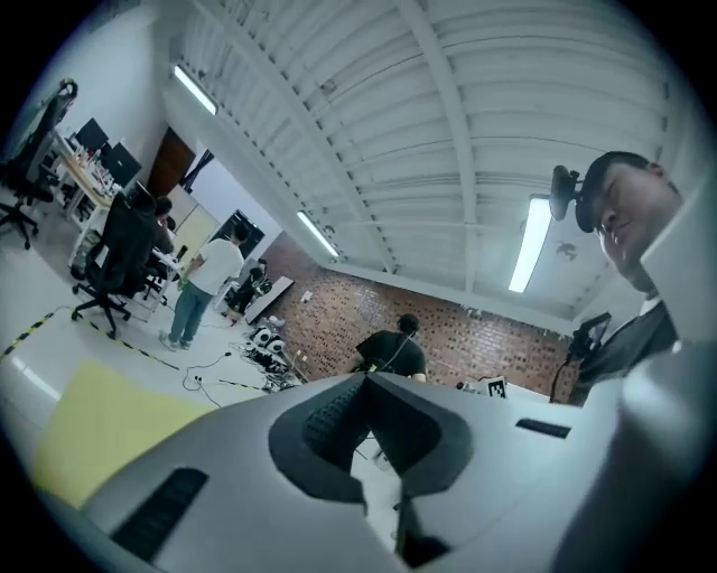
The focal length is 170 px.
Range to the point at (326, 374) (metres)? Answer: 3.02
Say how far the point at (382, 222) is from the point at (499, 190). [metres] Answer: 1.66
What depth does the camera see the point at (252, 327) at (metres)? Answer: 4.29
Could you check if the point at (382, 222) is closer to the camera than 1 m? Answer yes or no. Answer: no
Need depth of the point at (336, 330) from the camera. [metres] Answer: 3.47
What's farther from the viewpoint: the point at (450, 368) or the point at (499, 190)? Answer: point at (450, 368)
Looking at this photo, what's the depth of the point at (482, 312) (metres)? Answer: 2.34
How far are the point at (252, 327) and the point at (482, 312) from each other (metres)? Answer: 5.41
